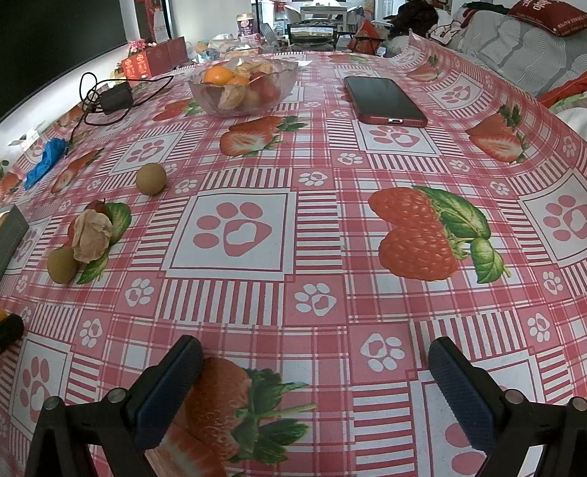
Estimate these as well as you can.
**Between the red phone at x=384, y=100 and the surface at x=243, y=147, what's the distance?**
approx. 6.8 inches

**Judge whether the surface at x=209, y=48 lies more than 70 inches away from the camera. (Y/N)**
N

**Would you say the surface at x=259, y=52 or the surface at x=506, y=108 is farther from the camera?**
the surface at x=259, y=52

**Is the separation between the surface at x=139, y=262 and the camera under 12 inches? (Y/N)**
Y

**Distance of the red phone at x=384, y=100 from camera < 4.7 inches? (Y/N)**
N

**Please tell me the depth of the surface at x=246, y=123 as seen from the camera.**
approx. 10.3 inches

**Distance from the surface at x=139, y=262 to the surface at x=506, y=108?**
approx. 14.6 inches

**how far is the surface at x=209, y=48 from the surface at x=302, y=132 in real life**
approx. 37.4 inches

